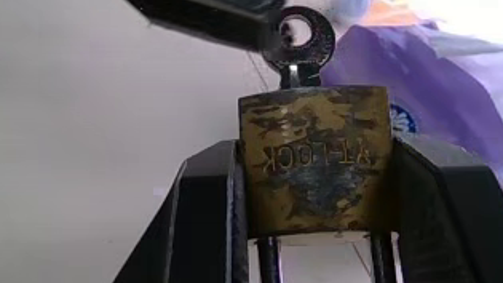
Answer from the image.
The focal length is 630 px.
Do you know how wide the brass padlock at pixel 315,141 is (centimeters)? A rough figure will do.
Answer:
~2 cm
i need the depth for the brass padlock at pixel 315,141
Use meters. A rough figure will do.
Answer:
~0.09 m
